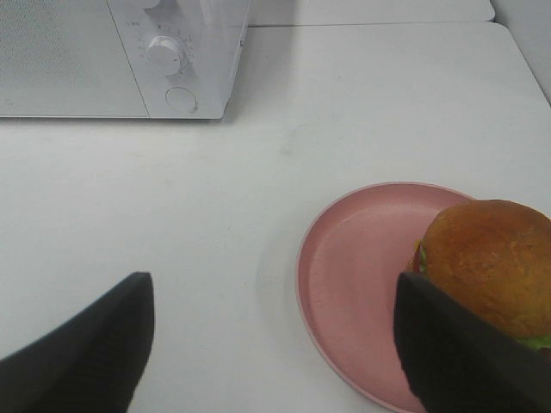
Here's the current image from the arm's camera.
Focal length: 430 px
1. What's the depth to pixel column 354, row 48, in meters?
~0.640 m
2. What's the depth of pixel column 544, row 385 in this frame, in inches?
~2.7 in
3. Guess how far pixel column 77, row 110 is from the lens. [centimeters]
~53.6 cm
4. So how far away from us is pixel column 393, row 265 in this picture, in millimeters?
~392 mm
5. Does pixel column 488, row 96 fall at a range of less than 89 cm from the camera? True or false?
true
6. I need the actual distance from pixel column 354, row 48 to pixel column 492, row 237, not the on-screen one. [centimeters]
~43.1 cm
